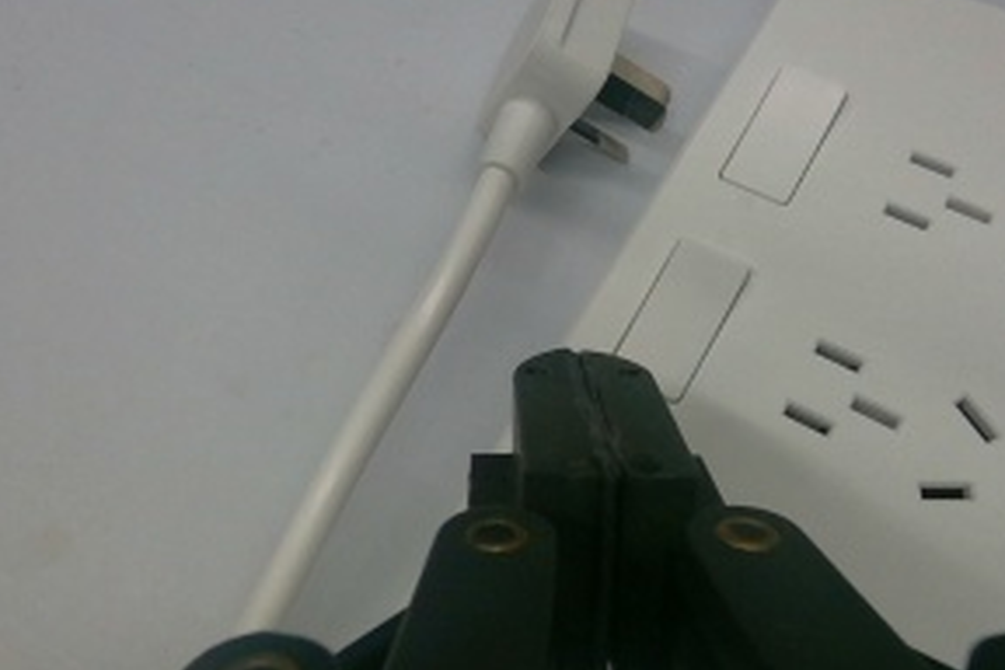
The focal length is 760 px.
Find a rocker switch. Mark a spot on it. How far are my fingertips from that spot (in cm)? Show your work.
Where the fingertips would meet: pixel (568, 413), depth ~ 11.2 cm
Rocker switch: pixel (678, 308), depth ~ 13.3 cm
Forward = object depth - fingertip depth = 13.3 - 11.2 = 2.1 cm
Right of the fingertips ~ 2.1 cm
Down from the fingertips ~ -1.7 cm
Total distance = sqrt(forward**2 + right**2 + down**2) = sqrt(2.1**2 + 2.1**2 + (-1.7)**2) = 3.4 cm
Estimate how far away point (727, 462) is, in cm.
12.3
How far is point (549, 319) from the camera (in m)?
0.163
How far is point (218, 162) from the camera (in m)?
0.186
